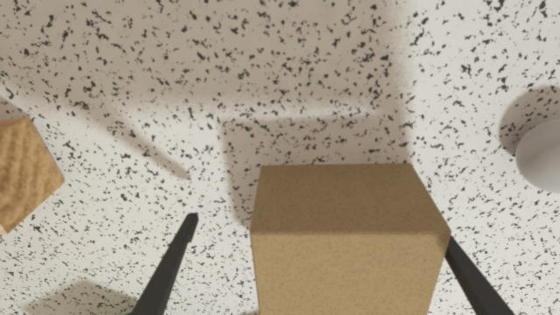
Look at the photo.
The Euclidean distance from the gripper fingertips to the box at x=346, y=240 is 3.6 cm.
The TCP must translate sideways to align with pixel x=159, y=1, by 6.1 cm to the left.
Relative to the gripper, pixel x=49, y=178 is on the left.
The lateral shift required before the jaws line up with pixel x=31, y=21 is 11.5 cm to the left.
